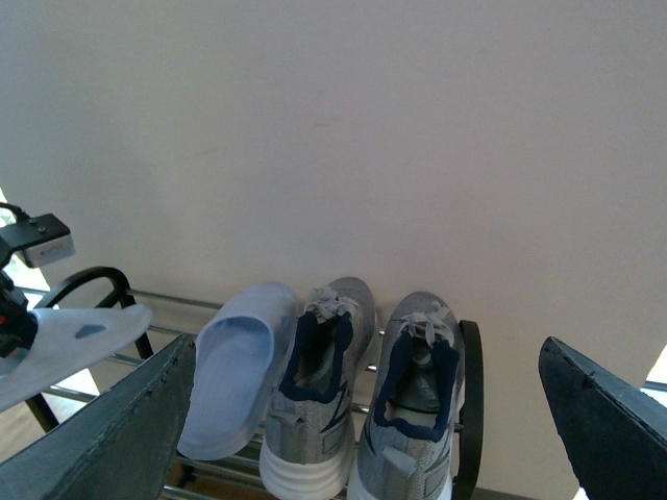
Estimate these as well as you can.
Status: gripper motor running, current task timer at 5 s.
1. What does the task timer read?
The task timer reads 5 s.
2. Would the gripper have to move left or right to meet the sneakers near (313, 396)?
left
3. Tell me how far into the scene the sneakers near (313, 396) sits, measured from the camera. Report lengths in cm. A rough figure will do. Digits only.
33
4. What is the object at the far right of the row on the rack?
A grey sneaker.
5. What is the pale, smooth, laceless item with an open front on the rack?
A slip-on clog or slipper.
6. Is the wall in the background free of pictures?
Yes, it's bare.
